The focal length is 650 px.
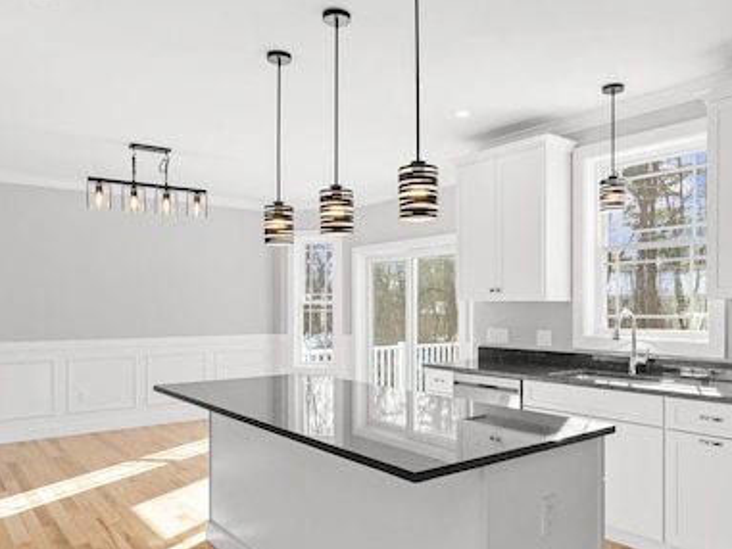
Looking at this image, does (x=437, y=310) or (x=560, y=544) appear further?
(x=437, y=310)

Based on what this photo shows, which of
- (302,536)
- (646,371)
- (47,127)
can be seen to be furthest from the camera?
(47,127)

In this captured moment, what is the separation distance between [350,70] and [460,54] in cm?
63

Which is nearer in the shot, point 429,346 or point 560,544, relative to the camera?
point 560,544

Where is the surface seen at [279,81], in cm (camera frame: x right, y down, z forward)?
(-49, -111, 387)

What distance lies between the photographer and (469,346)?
18.6ft

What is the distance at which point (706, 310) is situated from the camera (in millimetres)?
3770

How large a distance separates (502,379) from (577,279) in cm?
91

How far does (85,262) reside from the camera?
22.5 ft

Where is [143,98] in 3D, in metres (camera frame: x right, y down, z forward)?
(-1.39, -1.10, 4.23)

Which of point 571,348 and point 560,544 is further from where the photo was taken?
point 571,348

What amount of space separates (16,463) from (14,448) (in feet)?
2.20

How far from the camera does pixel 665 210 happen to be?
4.07 m

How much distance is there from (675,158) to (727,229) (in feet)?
2.72

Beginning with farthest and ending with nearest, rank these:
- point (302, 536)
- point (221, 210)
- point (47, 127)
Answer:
1. point (221, 210)
2. point (47, 127)
3. point (302, 536)

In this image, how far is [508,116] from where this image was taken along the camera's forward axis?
4505mm

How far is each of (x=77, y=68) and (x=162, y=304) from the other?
391 cm

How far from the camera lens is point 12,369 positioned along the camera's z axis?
6.39 metres

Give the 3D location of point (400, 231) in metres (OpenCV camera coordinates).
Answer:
(0.37, -0.44, 6.74)

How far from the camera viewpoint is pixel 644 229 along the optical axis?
4159 millimetres

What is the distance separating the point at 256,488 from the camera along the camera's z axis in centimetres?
324

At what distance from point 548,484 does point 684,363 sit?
2106 millimetres

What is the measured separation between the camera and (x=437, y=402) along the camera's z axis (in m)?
2.77
